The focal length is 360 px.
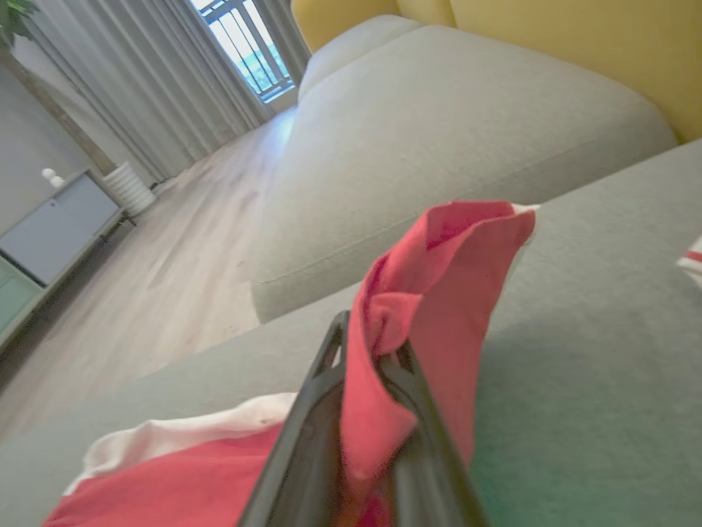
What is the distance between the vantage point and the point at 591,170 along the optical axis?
0.38m

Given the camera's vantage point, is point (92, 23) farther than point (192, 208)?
Yes

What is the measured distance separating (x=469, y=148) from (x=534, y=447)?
36.3cm

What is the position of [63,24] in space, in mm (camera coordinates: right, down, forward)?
(-2306, -1916, 2969)

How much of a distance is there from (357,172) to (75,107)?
11.702 ft

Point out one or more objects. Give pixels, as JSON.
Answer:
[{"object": "red cloth", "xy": [433, 293]}]

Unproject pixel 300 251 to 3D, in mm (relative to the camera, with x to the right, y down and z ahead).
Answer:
(-65, -15, 469)

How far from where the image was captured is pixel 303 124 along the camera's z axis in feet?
3.02

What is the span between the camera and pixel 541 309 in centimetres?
19.6

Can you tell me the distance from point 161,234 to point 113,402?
2.11 m

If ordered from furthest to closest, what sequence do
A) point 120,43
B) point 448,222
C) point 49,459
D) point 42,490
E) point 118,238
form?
point 120,43 → point 118,238 → point 49,459 → point 42,490 → point 448,222

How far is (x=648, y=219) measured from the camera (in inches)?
8.49

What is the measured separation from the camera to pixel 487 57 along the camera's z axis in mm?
645

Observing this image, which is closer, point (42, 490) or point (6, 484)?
point (42, 490)

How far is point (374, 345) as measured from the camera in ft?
0.29

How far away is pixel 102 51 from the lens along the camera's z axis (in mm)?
3093

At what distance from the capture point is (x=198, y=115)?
341.6cm

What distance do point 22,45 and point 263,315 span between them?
3827mm
